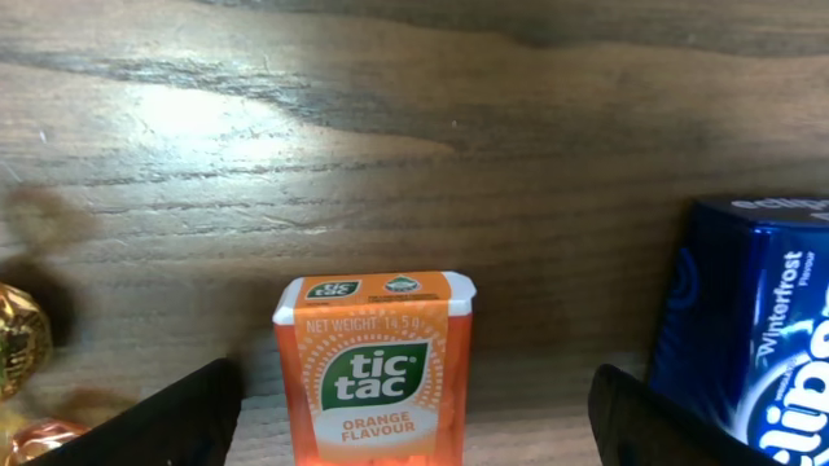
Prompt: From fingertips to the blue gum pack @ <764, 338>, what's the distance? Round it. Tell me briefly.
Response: Around 3 inches, I'd say.

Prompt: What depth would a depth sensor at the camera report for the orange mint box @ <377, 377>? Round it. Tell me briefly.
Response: 3 inches, roughly.

